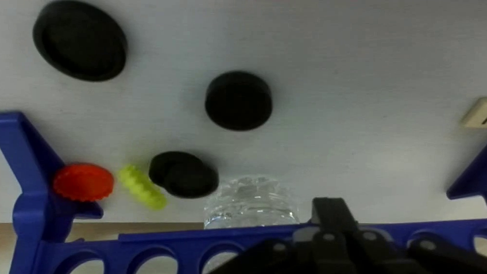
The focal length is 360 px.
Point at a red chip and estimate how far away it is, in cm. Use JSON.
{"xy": [83, 182], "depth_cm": 20.7}
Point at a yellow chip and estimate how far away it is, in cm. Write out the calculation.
Pixel: (143, 186)
Endpoints: (133, 197), (150, 180)
Size in pixels = sqrt((150 - 133)^2 + (197 - 180)^2) = 24 px
True size: about 1.5 cm
Distance from the camera = focal length * true size / size in pixels = 360 * 1.5 / 24 = 22.5 cm
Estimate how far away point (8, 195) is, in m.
0.229
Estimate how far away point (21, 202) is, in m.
0.173
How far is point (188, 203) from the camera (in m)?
0.255
